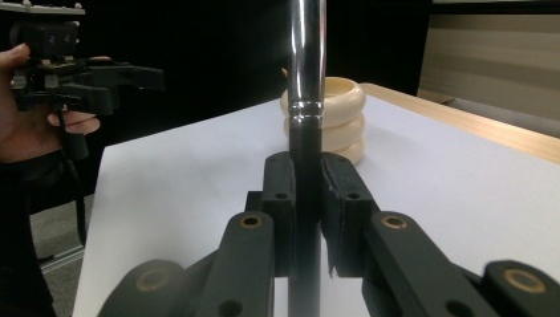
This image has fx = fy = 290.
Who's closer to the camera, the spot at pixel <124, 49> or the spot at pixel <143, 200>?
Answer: the spot at pixel <143, 200>
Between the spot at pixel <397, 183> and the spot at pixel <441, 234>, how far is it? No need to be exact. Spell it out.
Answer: three inches
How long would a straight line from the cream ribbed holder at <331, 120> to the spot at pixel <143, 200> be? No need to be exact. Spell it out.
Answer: ten inches
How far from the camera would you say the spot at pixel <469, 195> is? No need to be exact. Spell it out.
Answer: eleven inches
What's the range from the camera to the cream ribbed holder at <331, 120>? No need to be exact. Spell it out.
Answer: twelve inches
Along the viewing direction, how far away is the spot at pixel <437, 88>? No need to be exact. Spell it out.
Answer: sixty inches
